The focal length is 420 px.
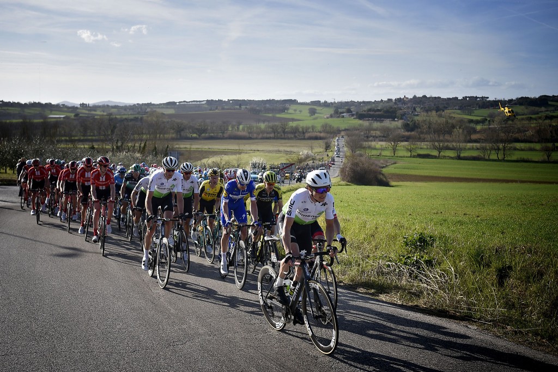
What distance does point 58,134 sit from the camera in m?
71.3

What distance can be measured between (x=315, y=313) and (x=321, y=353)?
0.48m

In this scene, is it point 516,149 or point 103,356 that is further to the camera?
point 516,149

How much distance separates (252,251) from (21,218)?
1339cm

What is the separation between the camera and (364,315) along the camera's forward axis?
666cm

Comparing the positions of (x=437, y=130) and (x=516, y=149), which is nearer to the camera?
(x=516, y=149)

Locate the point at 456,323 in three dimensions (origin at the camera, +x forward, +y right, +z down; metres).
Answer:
(6.48, 2.74, 2.12)

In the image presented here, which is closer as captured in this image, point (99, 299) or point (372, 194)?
point (99, 299)

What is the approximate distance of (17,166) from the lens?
21.6 m

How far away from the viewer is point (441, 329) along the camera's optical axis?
6.11 metres

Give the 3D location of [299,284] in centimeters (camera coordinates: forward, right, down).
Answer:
(557, 28, 130)

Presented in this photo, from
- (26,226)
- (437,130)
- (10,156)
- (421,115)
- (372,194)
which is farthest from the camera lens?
(421,115)

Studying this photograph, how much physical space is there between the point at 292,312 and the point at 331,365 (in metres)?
0.99

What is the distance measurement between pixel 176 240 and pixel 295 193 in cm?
336

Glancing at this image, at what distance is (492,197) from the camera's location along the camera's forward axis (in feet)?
102

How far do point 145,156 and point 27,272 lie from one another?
53922 millimetres

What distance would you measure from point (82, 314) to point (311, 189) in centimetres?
400

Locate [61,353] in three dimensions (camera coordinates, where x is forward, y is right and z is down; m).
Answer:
(5.03, -2.61, 2.01)

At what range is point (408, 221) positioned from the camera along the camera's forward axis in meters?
17.2

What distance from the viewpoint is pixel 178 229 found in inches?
339

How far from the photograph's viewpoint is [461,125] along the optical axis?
4891cm

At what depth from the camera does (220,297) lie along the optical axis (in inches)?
297

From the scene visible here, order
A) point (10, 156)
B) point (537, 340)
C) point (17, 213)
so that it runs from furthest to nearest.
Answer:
point (10, 156)
point (17, 213)
point (537, 340)
